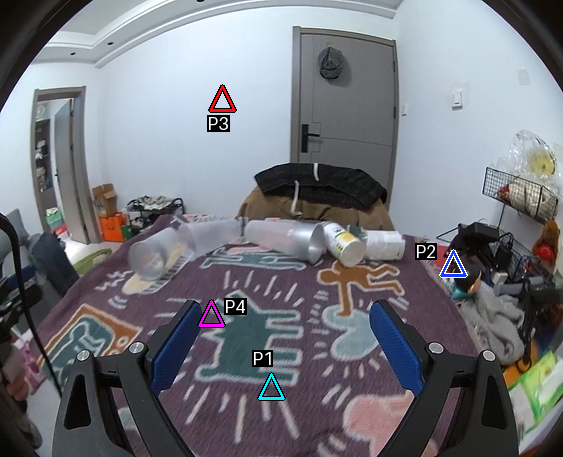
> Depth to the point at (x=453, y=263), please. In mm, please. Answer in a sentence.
In this image, the depth of the point at (x=453, y=263) is roughly 400 millimetres.
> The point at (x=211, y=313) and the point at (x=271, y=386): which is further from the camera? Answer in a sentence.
Of the point at (x=211, y=313) and the point at (x=271, y=386), the one with the larger depth is the point at (x=211, y=313).
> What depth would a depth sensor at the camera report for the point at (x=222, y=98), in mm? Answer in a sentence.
The camera is separated from the point at (x=222, y=98) by 1489 millimetres.
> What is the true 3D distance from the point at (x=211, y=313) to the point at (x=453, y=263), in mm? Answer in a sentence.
The vector from the point at (x=211, y=313) to the point at (x=453, y=263) has a length of 528 millimetres.
